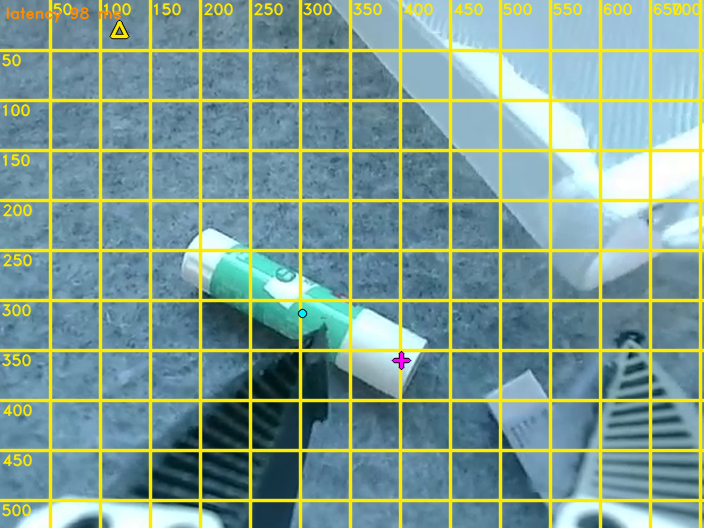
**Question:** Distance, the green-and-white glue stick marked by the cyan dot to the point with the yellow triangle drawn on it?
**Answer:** 154 millimetres

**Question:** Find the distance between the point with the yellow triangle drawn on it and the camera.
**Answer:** 243 millimetres

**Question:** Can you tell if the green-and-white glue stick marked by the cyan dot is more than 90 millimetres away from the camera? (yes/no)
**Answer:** Yes

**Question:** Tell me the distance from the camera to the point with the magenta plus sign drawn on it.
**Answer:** 177 millimetres

